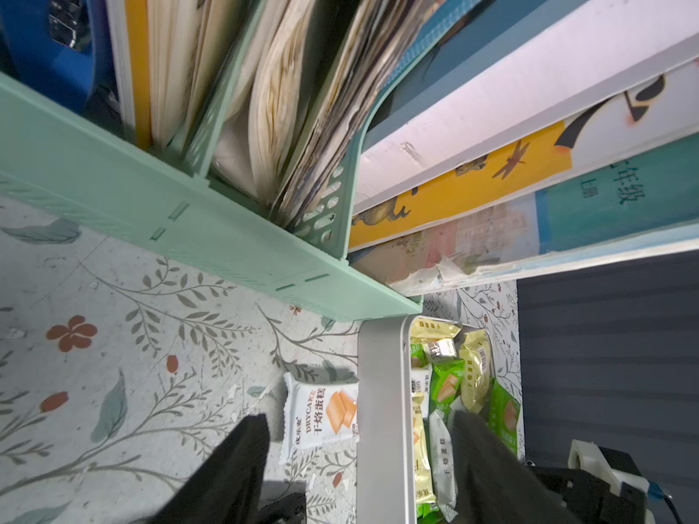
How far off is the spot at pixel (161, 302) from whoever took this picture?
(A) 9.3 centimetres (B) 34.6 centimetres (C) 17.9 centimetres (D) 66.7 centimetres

C

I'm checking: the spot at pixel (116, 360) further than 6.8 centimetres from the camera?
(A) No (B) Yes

B

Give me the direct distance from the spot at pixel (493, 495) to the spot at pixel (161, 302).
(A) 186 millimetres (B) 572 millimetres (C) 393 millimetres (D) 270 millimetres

A

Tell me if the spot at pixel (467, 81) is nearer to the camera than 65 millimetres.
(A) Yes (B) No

B

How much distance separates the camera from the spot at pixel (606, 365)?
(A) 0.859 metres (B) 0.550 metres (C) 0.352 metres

B

